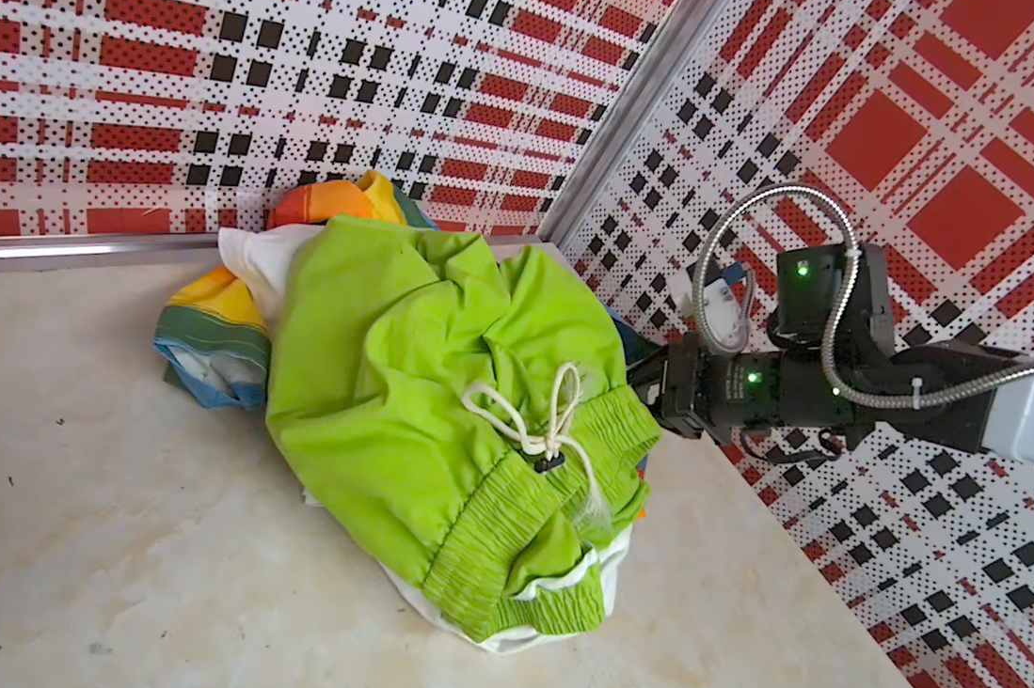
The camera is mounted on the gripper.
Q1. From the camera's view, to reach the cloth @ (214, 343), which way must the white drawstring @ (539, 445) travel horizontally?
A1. left

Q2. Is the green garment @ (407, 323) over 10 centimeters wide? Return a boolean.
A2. True

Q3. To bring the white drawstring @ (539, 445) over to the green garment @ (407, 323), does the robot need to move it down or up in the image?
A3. up

